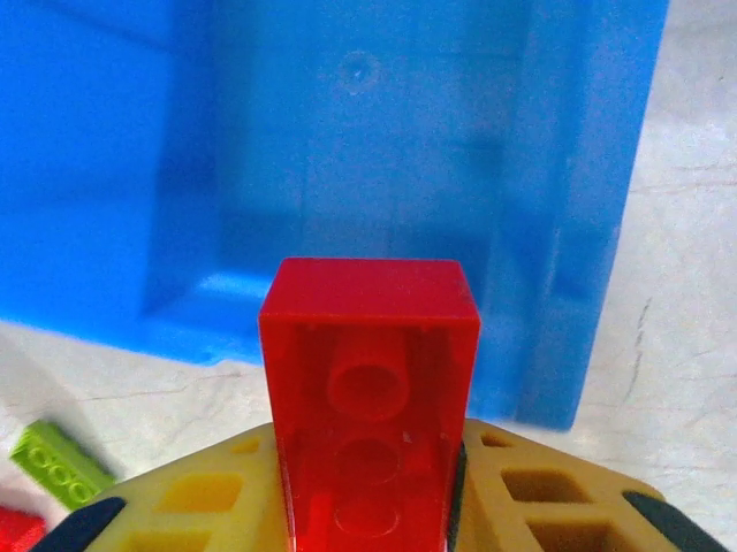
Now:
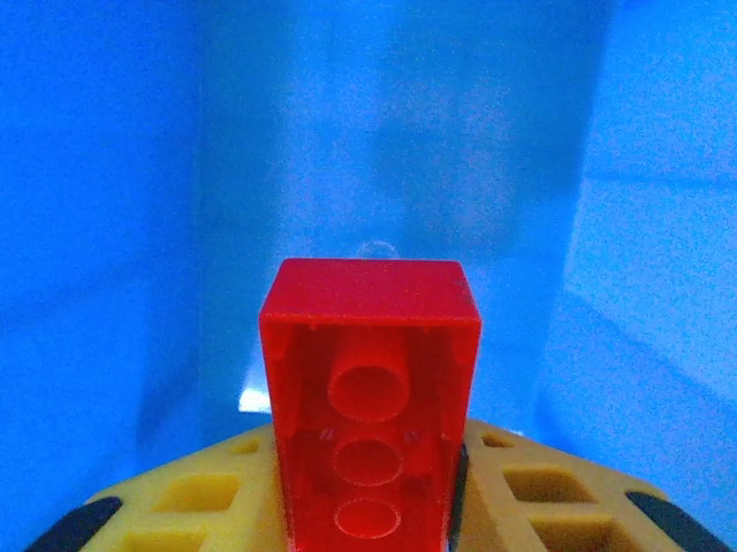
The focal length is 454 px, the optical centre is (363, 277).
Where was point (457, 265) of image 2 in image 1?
moved
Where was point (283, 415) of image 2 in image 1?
on the gripper
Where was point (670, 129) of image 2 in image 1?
out of view
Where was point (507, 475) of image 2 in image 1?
on the gripper
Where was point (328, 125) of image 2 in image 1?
out of view
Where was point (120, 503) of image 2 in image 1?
on the gripper
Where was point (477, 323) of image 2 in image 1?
on the gripper
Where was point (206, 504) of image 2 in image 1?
on the gripper
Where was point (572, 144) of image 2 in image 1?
out of view
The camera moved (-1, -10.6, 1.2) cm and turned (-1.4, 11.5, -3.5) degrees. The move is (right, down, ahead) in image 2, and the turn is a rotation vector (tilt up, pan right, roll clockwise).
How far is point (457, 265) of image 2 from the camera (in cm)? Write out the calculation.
Match in image 1: it moved, so can't triangulate
Estimated depth: about 8.0 cm
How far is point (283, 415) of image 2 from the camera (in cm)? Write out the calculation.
Match in image 1: it moves with the camera, so can't triangulate
Estimated depth: about 7.2 cm
